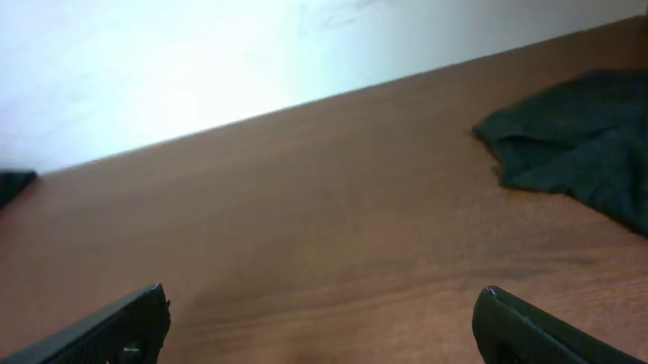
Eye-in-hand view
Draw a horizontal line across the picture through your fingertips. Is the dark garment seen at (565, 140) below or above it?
above
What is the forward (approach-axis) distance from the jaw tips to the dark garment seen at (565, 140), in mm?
257 millimeters
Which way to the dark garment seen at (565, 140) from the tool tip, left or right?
right
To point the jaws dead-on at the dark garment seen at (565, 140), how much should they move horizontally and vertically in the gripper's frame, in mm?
right 253 millimeters and down 31 millimeters
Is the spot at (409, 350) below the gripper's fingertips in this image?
yes
